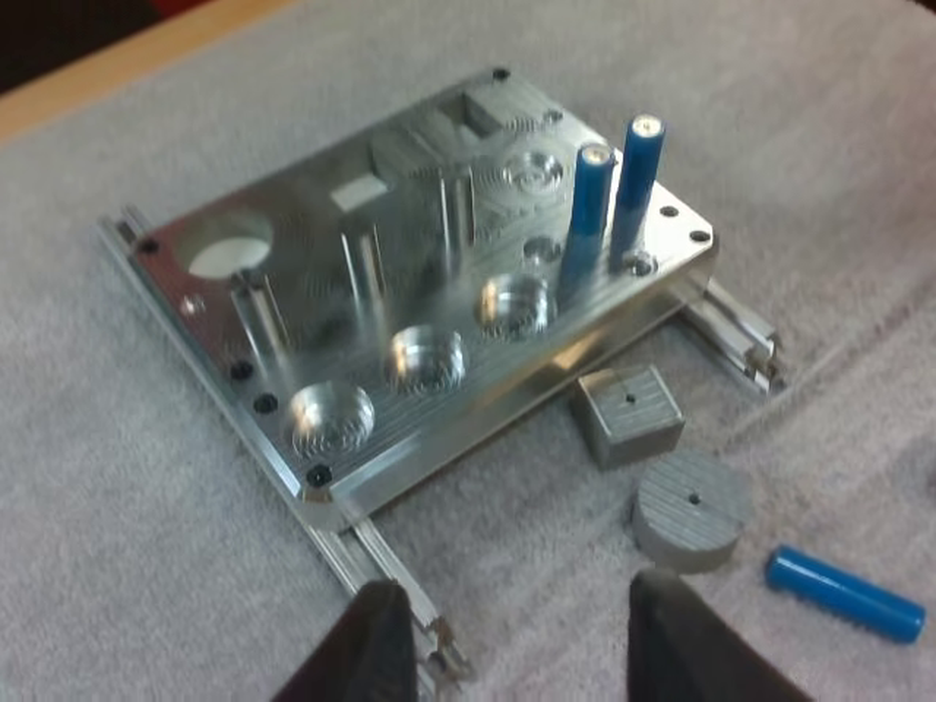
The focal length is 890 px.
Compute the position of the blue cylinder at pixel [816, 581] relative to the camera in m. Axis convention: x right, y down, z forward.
(0.136, 0.088, 0.370)
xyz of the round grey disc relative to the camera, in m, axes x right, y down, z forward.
(0.090, 0.058, 0.387)
